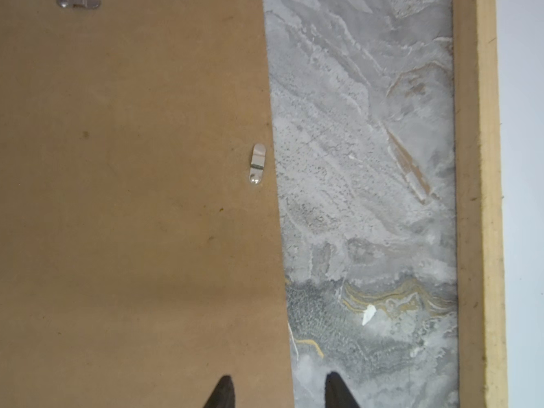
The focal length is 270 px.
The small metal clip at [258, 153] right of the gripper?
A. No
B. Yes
A.
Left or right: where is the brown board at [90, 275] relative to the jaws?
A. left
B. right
A.
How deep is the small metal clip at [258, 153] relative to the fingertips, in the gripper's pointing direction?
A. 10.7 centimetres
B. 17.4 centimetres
A.
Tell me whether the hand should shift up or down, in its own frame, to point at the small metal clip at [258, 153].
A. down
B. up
B.
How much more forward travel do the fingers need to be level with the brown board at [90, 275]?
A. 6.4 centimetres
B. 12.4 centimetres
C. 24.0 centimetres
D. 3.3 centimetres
A.
